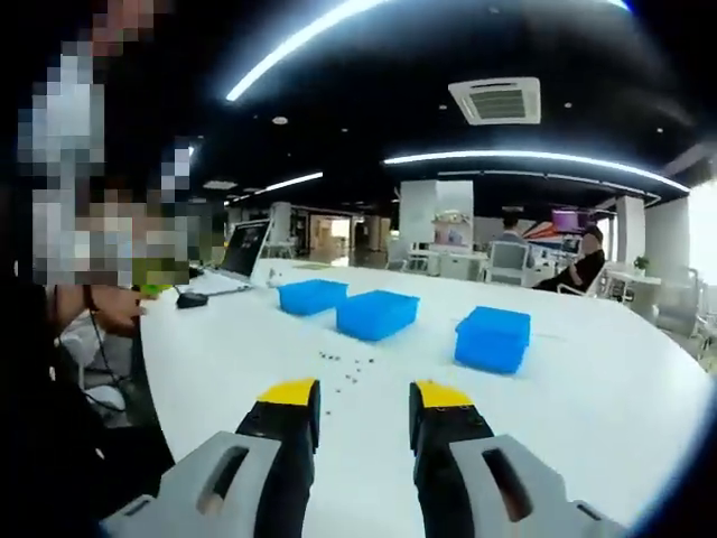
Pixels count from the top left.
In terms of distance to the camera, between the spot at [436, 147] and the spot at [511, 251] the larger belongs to the spot at [436, 147].
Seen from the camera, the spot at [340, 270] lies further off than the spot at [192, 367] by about 104.1 cm.
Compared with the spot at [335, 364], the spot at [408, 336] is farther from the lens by 11.3 cm.
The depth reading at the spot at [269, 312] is 54.2 cm.
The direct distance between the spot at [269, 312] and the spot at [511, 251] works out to 254.7 cm.
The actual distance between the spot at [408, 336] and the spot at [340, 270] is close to 89.7 cm.
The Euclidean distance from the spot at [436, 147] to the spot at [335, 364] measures 392.5 cm.
